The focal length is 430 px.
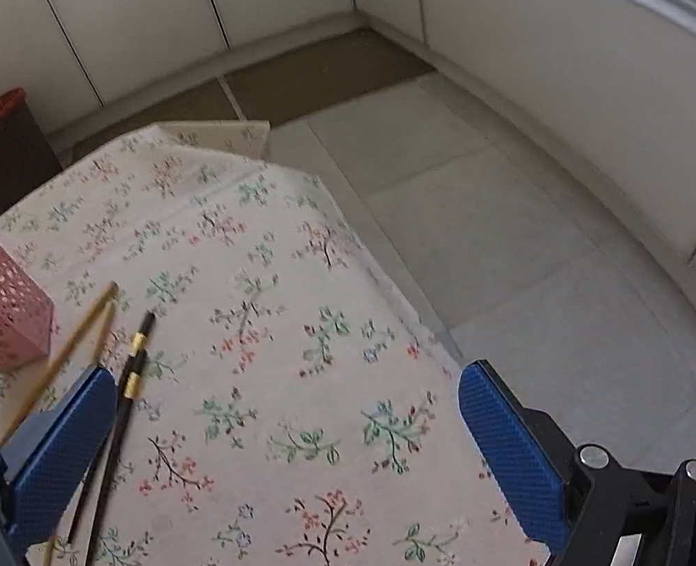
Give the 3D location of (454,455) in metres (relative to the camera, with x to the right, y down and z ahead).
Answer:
(0.065, 0.102, 0.234)

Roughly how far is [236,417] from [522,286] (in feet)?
1.549

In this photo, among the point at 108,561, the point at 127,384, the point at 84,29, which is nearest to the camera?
the point at 108,561

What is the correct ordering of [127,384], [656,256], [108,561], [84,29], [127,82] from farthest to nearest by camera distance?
[127,82] > [84,29] > [656,256] > [127,384] > [108,561]

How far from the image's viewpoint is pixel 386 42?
43.34 inches

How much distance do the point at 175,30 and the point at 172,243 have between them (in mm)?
913

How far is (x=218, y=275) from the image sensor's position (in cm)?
34.1

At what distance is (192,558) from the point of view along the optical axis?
0.211m

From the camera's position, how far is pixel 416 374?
0.881 ft

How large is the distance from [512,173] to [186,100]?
90.0 centimetres

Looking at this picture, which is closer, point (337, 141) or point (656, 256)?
point (656, 256)

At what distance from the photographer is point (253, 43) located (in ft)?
3.561

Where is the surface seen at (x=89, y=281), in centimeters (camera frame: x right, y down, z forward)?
(-24.9, 0.2, 36.0)

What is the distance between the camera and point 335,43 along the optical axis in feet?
3.767

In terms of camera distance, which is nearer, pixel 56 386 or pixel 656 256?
pixel 56 386

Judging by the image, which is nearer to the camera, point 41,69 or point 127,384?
point 127,384

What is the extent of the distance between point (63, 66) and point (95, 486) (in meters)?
1.129

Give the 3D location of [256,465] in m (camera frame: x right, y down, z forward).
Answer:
(-0.054, 0.115, 0.247)

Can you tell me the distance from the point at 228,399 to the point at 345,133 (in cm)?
71.7

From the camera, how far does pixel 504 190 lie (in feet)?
2.329

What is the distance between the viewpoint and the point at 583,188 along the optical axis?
68.5cm

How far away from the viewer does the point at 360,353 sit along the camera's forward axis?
0.283 metres

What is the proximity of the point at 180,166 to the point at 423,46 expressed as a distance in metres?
0.799
